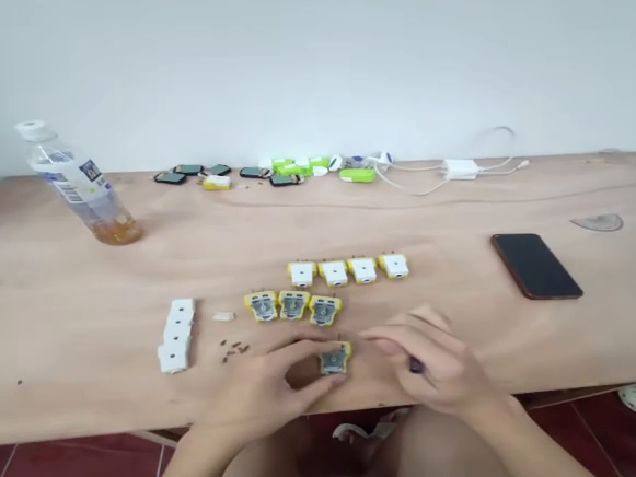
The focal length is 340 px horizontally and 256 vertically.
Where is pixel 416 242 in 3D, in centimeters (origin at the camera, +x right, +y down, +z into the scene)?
(14.7, 0.9, 51.1)

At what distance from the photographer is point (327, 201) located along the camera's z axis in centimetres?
61.1

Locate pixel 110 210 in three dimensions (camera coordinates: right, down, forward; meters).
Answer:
(-0.274, -0.046, 0.478)

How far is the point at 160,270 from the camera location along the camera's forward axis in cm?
47.4

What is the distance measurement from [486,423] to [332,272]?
269mm

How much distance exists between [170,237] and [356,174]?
1.193 feet

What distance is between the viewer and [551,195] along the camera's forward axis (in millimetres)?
631

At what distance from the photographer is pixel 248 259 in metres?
0.490

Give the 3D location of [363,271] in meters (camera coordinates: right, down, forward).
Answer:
(0.061, 0.058, 0.454)

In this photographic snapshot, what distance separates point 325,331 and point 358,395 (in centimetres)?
9.7

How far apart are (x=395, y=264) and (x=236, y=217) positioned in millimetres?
279

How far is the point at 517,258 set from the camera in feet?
1.591

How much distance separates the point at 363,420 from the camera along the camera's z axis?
0.919m

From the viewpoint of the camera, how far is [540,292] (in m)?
0.433

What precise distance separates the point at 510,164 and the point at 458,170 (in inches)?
4.97

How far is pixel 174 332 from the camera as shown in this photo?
37.9 centimetres

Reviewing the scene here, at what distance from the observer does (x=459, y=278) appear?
0.452 m
